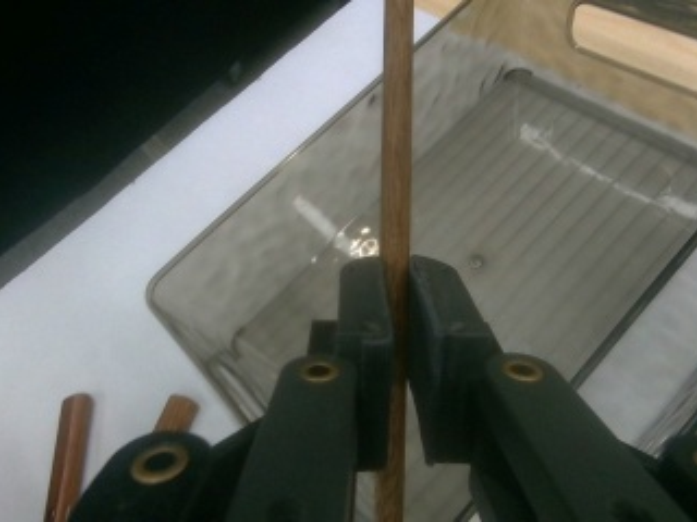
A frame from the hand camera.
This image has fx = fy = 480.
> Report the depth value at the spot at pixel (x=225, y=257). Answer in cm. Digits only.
23.1
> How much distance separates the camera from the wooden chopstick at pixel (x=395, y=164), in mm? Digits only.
85
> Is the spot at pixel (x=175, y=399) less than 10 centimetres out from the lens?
No.
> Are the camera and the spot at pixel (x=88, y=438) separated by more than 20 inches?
No.
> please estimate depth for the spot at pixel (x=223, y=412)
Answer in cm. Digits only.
25.3
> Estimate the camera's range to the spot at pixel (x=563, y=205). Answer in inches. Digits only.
10.1
